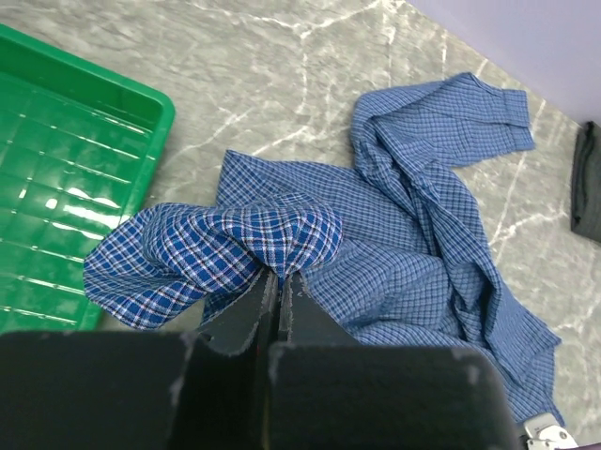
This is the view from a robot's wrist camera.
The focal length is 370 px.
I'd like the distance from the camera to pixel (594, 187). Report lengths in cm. 64.1 cm
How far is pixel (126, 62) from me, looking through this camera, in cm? 37.8 cm
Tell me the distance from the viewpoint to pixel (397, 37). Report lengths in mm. 537 mm
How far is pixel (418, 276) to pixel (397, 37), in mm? 357 mm
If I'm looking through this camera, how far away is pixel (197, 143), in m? 0.396 m
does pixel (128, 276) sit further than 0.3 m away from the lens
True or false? false
